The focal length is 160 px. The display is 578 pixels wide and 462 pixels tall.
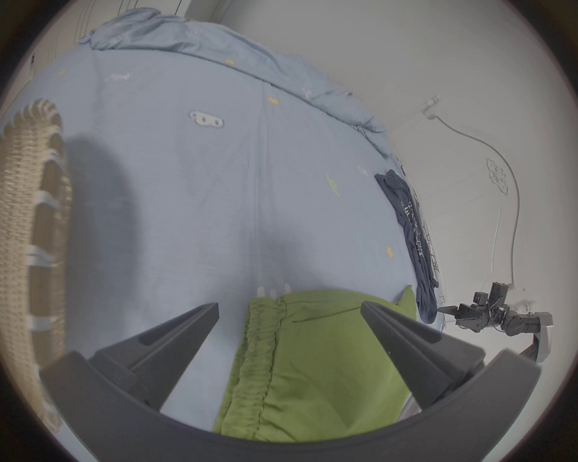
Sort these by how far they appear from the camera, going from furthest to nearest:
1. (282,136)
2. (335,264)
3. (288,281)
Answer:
(282,136)
(335,264)
(288,281)

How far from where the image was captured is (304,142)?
287 mm

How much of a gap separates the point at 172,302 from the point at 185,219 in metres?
0.073

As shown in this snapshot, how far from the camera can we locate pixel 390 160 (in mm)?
760

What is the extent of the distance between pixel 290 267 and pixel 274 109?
319 mm

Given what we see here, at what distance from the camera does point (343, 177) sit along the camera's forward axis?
1.067ft

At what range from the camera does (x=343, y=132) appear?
1.509ft

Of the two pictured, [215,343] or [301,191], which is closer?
[215,343]

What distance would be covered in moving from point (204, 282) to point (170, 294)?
0.030 meters

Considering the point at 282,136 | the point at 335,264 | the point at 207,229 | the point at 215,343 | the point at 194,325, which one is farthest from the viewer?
the point at 282,136

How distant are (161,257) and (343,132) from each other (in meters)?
0.584

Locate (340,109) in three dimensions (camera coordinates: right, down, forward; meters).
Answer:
(0.187, -0.444, 0.463)

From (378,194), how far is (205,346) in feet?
1.682

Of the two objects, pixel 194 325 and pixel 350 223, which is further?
pixel 350 223

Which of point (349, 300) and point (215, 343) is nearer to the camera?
point (215, 343)

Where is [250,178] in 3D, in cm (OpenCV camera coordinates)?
(-4.9, -6.5, 18.4)

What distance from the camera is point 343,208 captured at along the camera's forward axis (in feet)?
0.912

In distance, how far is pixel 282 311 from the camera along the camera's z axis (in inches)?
5.23

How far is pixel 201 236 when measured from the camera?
0.131 metres

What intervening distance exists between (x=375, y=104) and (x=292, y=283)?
1788 millimetres

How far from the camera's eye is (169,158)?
0.133 m

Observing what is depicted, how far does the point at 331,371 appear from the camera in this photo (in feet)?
0.417

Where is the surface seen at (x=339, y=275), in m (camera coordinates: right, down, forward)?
(0.072, 0.063, 0.213)
